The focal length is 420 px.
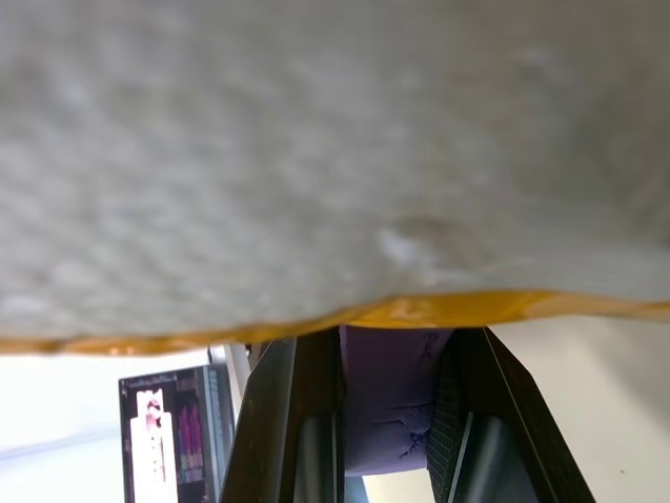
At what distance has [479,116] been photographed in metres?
0.05

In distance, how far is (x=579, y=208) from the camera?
54 mm

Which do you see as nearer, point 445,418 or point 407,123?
point 407,123

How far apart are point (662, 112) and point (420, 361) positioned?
49 mm

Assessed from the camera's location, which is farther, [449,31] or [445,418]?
[445,418]

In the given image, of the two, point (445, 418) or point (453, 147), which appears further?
point (445, 418)

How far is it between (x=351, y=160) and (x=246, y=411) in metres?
0.04

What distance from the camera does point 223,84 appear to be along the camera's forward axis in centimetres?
4.5

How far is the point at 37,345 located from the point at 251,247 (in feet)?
0.12

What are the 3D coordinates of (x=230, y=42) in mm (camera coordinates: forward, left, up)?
(43, 11, 22)

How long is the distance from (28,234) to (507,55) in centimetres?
5.8

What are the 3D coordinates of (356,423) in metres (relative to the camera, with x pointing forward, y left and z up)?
(0.075, -0.004, -0.031)

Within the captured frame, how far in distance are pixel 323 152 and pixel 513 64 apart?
0.90 inches

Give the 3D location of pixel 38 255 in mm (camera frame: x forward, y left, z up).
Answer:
(50, 37, 0)

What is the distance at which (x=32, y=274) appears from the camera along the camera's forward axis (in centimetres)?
5.2

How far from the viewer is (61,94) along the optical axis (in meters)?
0.04

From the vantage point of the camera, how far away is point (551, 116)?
4.6 cm

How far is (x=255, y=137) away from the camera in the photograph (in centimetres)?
4.8

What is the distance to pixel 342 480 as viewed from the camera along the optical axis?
67mm

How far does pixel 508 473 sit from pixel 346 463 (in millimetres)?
30

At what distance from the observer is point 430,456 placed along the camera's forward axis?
79mm
